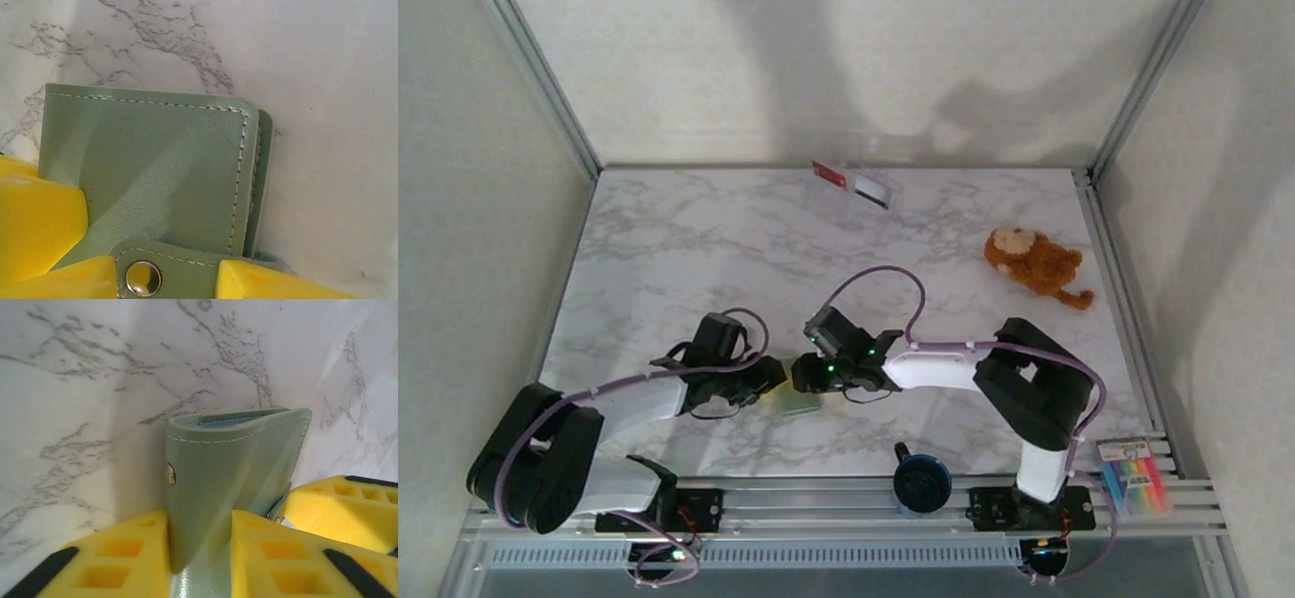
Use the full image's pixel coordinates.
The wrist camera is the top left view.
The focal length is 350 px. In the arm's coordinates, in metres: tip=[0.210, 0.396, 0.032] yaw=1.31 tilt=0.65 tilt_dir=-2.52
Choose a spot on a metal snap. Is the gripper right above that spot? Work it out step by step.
Metal snap: at (143, 279)
Where the gripper would land: (173, 272)
Gap right in the picture ≈ -0.009 m
Gap up in the picture ≈ -0.004 m
Picture right, in the arm's axes = (cos(yaw), sin(yaw)) = (cos(1.31), sin(1.31)) = (0.258, 0.966)
Picture up, in the arm's axes = (-sin(yaw), cos(yaw)) = (-0.966, 0.258)
Move = gap right × picture right + gap up × picture up = -0.009 × (0.258, 0.966) + (-0.004) × (-0.966, 0.258) = (0.002, -0.010) m
Target = tip + move = (0.210, 0.396) + (0.002, -0.010) = (0.212, 0.386) m
Distance to move = √(0.002² + (-0.010)²) = 0.010 m
Lined up (within 0.02 m)? 0.010 < 0.02, so yes
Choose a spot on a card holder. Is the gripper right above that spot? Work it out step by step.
Card holder: at (151, 160)
Where the gripper would land: (173, 272)
Gap right in the picture ≈ -0.008 m
Gap up in the picture ≈ 0.030 m
Picture right, in the arm's axes = (cos(yaw), sin(yaw)) = (cos(1.31), sin(1.31)) = (0.258, 0.966)
Picture up, in the arm's axes = (-sin(yaw), cos(yaw)) = (-0.966, 0.258)
Move = gap right × picture right + gap up × picture up = -0.008 × (0.258, 0.966) + 0.030 × (-0.966, 0.258) = (-0.031, 0.000) m
Target = tip + move = (0.210, 0.396) + (-0.031, 0.000) = (0.179, 0.396) m
Distance to move = √((-0.031)² + 0.000²) = 0.031 m
Lined up (within 0.02 m)? 0.031 ≥ 0.02, so no
